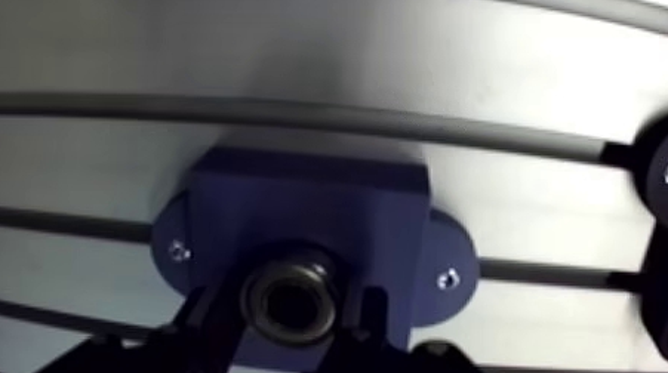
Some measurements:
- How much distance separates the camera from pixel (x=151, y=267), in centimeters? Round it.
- 22 centimeters.
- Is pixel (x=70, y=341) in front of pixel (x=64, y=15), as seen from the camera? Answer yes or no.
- No.
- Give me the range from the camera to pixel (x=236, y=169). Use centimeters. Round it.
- 18 centimeters.
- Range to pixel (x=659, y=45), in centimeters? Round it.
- 16 centimeters.
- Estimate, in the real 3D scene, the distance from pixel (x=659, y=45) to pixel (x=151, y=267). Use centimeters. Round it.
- 20 centimeters.
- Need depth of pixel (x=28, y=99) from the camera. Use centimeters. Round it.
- 20 centimeters.
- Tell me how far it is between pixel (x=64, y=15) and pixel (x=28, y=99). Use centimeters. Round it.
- 4 centimeters.
